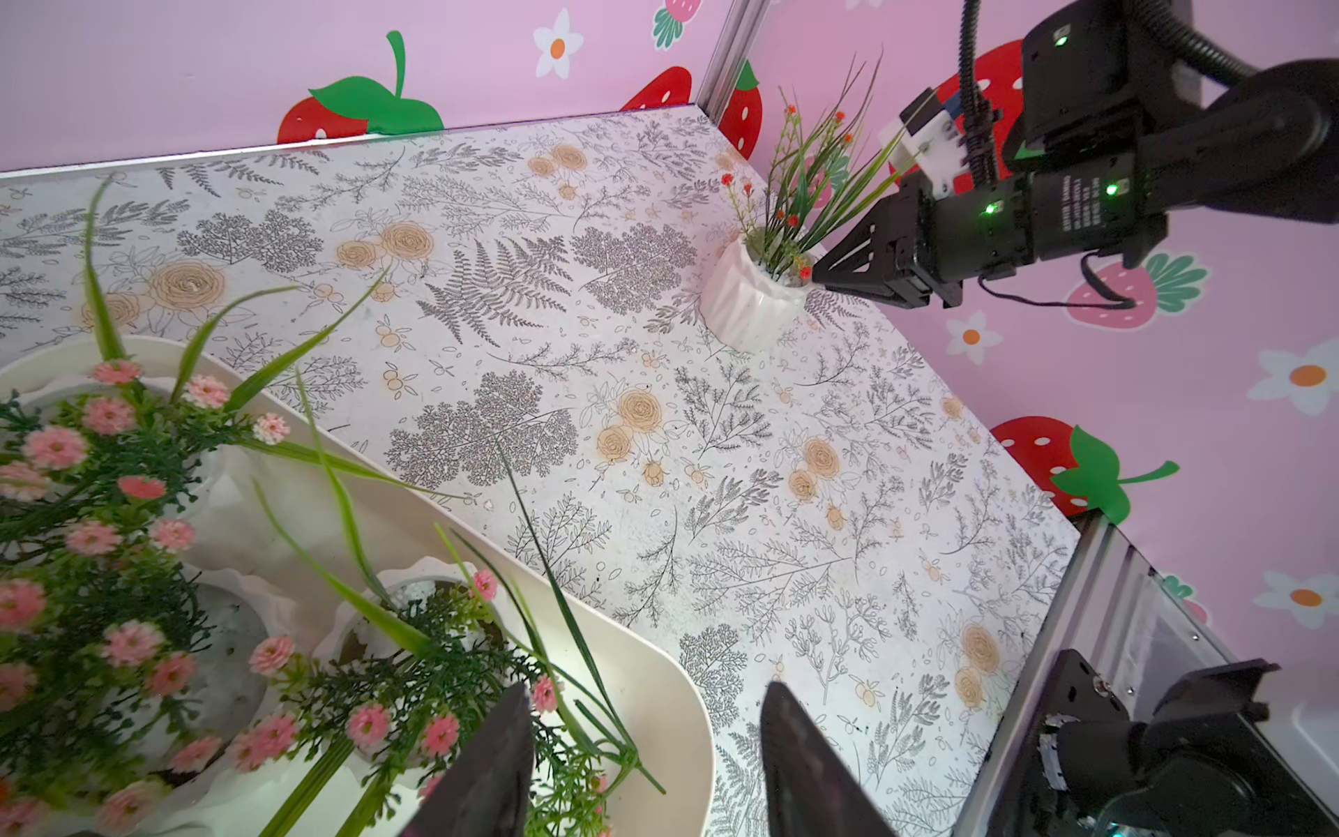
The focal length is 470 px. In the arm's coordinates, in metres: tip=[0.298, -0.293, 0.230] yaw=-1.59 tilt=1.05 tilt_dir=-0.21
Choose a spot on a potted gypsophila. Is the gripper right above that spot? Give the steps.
Potted gypsophila: at (820, 193)
Where the gripper would land: (537, 726)
Error right in the image ≈ 0.174 m
Error up in the image ≈ 0.362 m
Image right, in the arm's axes = (cos(yaw), sin(yaw)) = (cos(-1.59), sin(-1.59)) = (-0.019, -1.000)
Image up, in the arm's axes = (-sin(yaw), cos(yaw)) = (1.000, -0.019)
Move = error right × image right + error up × image up = 0.174 × (-0.019, -1.000) + 0.362 × (1.000, -0.019) = (0.359, -0.181) m
Goal = tip + move = (0.298, -0.293) + (0.359, -0.181) = (0.657, -0.474) m
Distance to move = √(0.359² + (-0.181)²) = 0.402 m
Lined up (within 0.02 m)? 0.402 ≥ 0.02, so no
